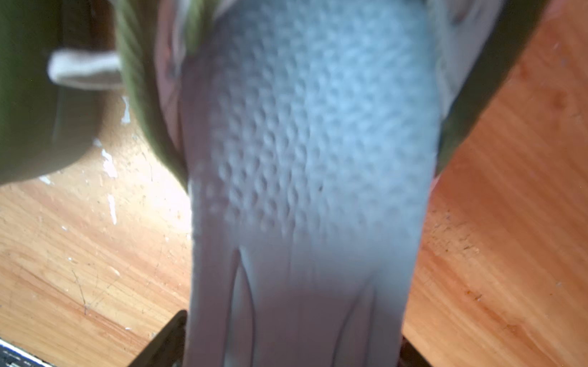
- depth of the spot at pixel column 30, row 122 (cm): 9.5
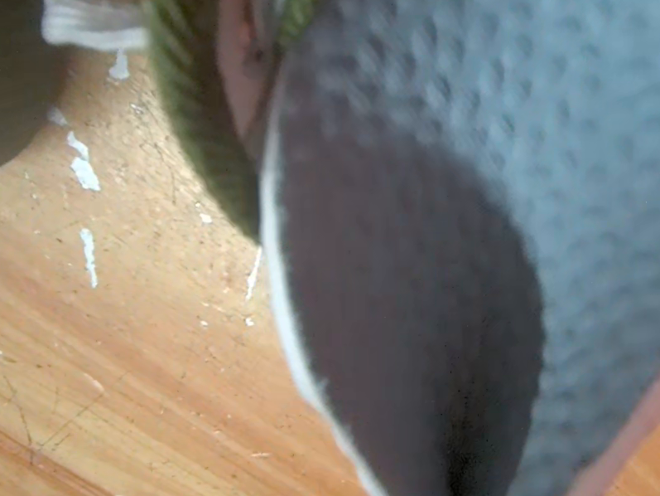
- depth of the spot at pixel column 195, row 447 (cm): 22.0
